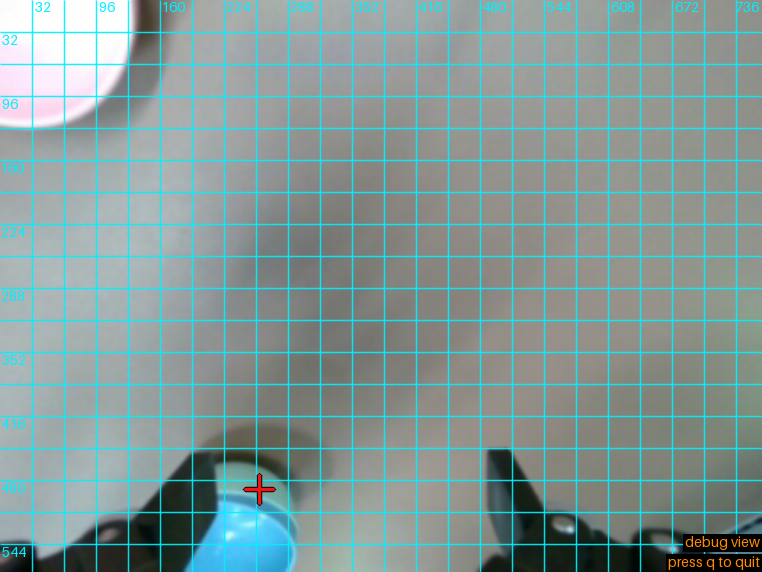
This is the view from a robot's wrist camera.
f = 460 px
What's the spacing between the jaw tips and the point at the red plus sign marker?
12.3 inches.
